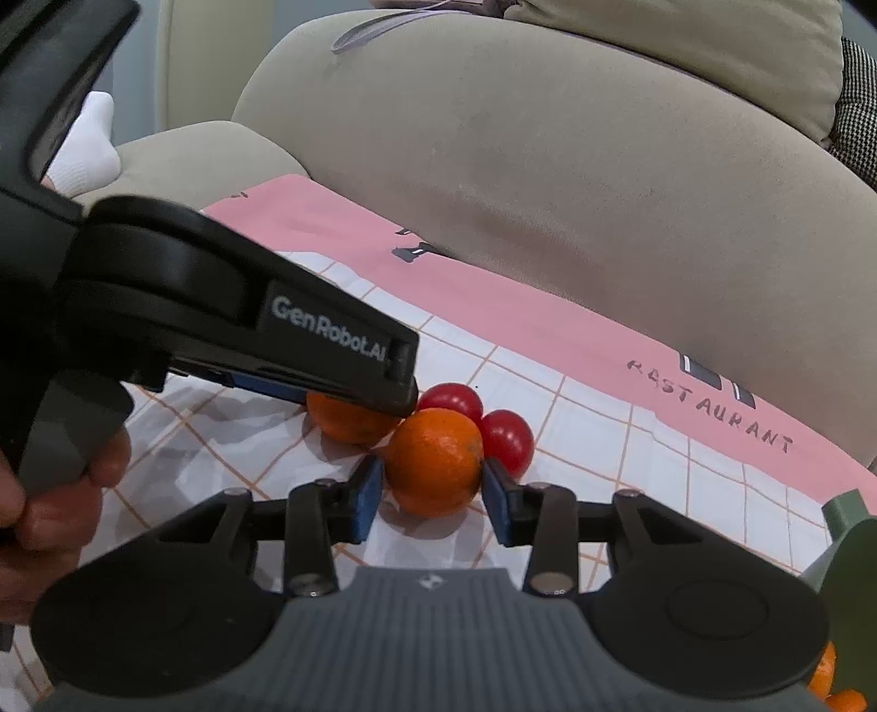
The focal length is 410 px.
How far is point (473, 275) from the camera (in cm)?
33.3
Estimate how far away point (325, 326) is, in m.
0.078
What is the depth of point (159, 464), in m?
0.159
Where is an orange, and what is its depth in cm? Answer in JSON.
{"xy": [433, 453], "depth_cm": 12.7}
